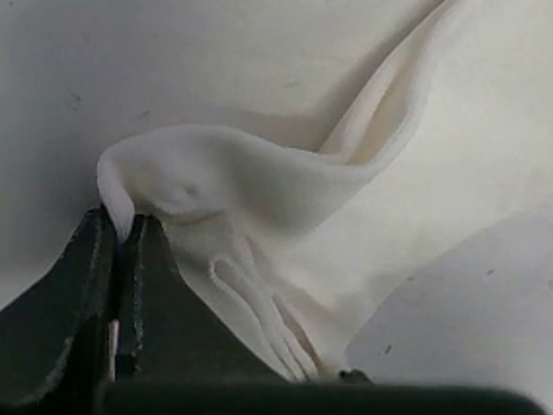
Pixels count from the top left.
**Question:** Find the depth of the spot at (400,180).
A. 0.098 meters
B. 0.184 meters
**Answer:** B

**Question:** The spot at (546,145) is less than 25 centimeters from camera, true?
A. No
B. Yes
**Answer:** B

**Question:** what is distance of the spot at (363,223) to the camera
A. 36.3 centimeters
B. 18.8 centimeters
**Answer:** B

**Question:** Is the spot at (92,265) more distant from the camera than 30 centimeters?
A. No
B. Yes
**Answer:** A

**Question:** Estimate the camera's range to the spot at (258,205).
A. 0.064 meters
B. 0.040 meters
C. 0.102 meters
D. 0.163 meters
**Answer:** D

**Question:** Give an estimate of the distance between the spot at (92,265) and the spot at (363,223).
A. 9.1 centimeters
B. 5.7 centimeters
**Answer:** A

